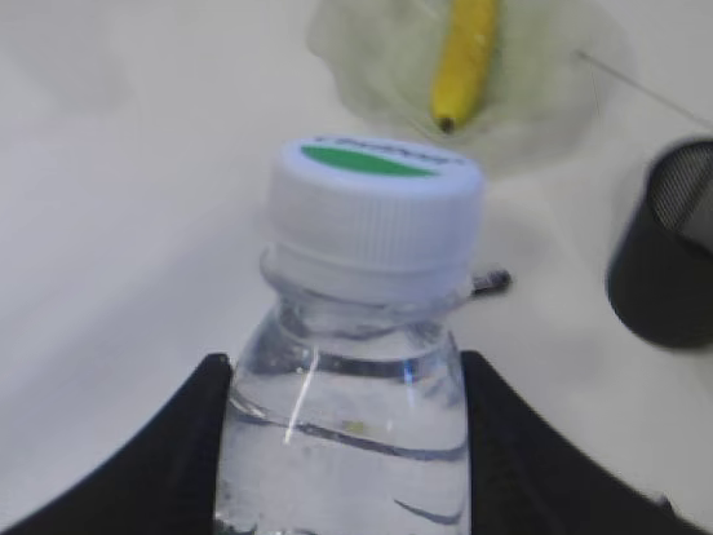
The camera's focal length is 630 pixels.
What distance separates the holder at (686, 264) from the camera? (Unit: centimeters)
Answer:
About 34.2 cm
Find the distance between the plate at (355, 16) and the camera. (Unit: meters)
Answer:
About 0.562 m
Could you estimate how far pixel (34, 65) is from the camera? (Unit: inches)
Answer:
About 23.4 in
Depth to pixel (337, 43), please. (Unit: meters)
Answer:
About 0.560 m
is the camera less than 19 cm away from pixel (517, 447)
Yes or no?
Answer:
Yes
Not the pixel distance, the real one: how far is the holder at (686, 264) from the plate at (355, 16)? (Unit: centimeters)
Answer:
About 36.0 cm
